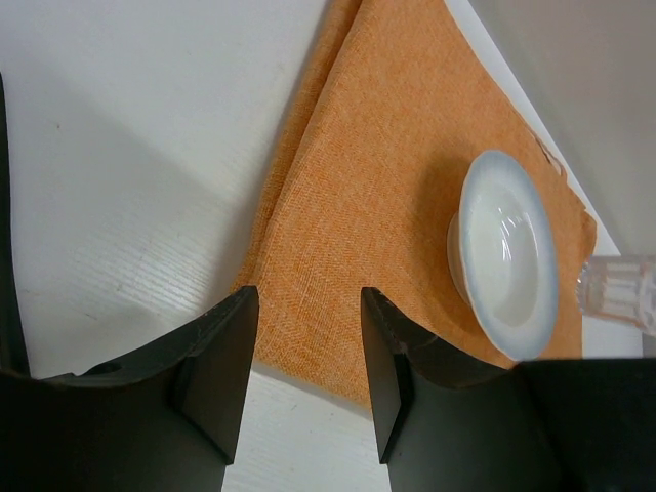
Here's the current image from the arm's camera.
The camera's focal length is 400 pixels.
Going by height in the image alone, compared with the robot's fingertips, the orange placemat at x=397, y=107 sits higher.
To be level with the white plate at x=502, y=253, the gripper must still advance 156 millimetres.
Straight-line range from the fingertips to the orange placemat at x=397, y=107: 216 millimetres.
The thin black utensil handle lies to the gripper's left.
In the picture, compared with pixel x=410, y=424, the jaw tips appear higher.
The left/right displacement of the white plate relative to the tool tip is 171 millimetres to the right.
